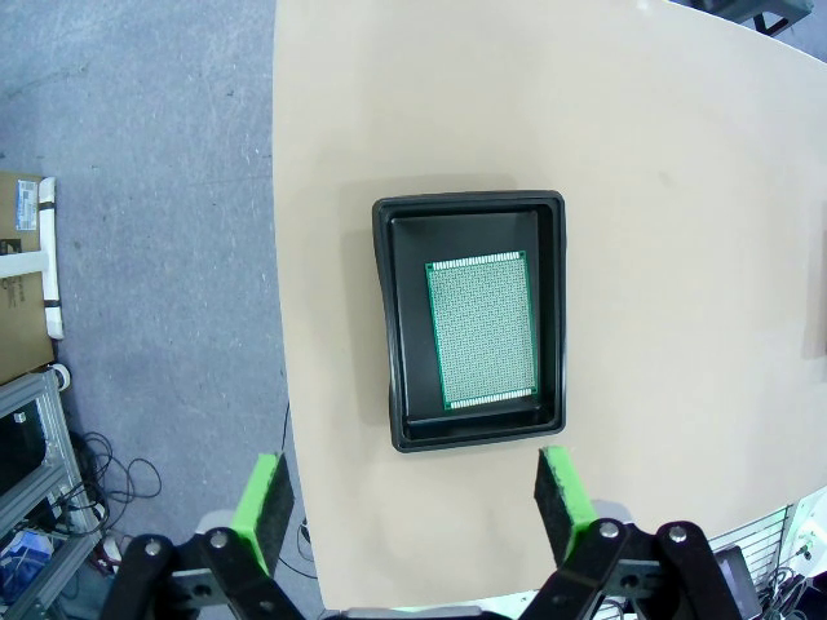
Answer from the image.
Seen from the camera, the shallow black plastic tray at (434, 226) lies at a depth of 34.3cm.
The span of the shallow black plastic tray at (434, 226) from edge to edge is 13.2cm.
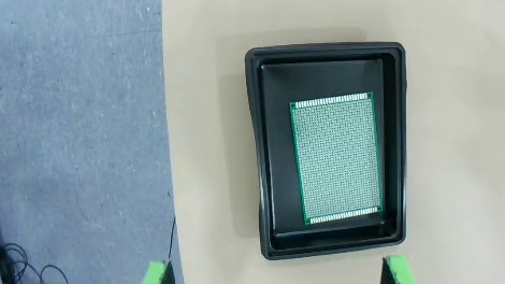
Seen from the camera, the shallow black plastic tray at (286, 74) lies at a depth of 34.2cm.
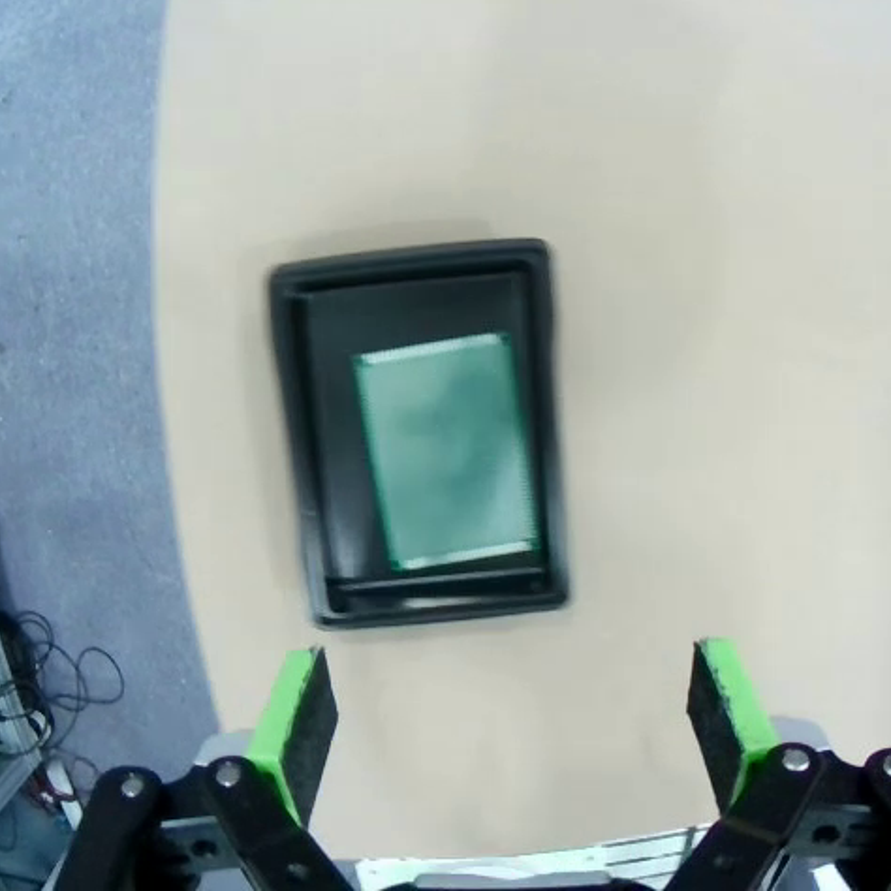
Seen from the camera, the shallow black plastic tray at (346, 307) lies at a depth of 33.5cm.
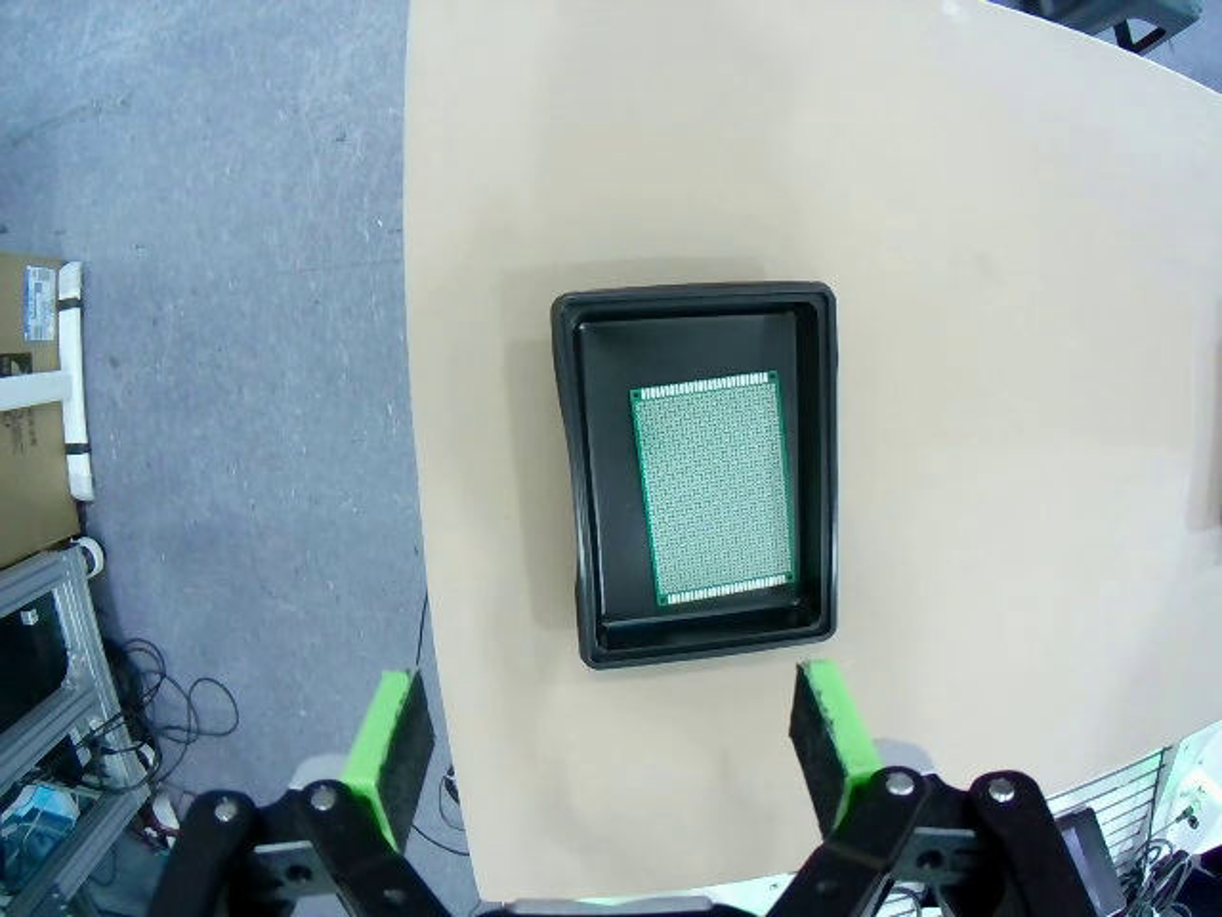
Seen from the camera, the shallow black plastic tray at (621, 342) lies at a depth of 34.2cm.
